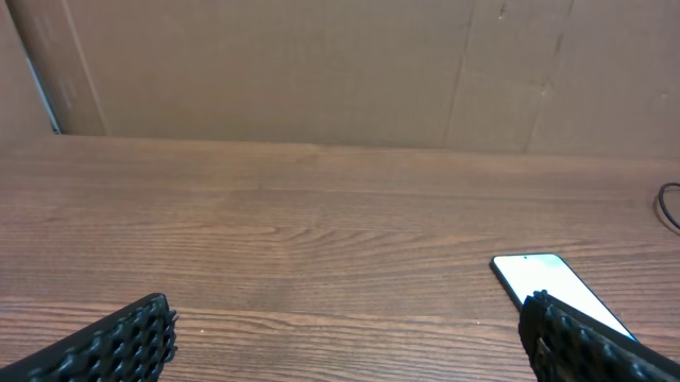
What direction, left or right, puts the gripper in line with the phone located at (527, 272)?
I'm going with right.
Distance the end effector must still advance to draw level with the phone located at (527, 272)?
19.7 centimeters along the approach axis.
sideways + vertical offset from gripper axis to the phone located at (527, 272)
Go 18.3 centimeters to the right and 14.7 centimeters down.
